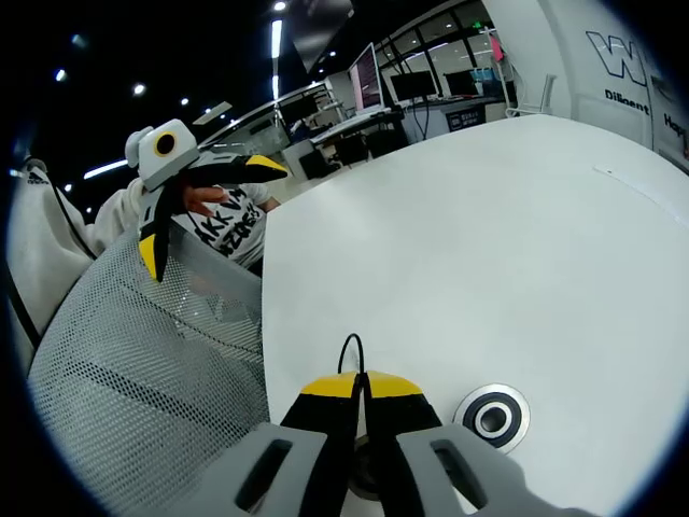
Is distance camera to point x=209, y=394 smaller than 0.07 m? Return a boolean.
False
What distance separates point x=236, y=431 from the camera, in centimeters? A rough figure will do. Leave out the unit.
13
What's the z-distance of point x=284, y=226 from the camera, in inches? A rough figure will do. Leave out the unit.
16
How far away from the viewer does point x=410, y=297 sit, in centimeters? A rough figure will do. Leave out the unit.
18
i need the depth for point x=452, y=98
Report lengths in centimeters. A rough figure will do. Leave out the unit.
175
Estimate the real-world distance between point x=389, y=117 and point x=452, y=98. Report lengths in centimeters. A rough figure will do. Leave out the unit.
191
